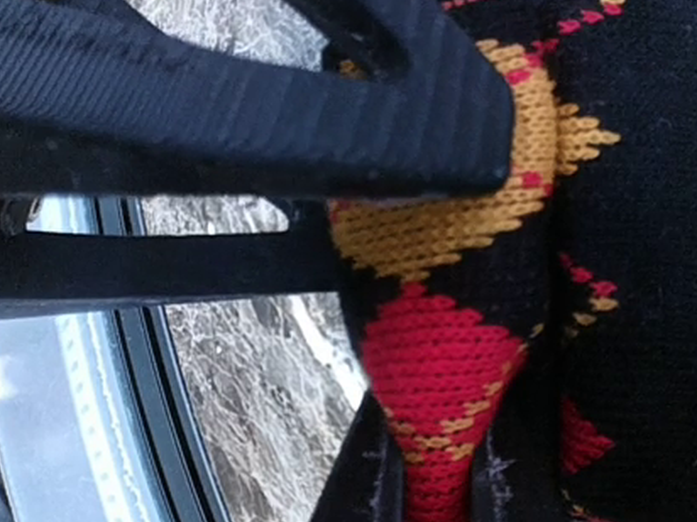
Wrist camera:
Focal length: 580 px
[request] Is the black argyle sock at [686, 277] positioned less than 20 mm from the arm's fingertips? Return a boolean.
[reply] False
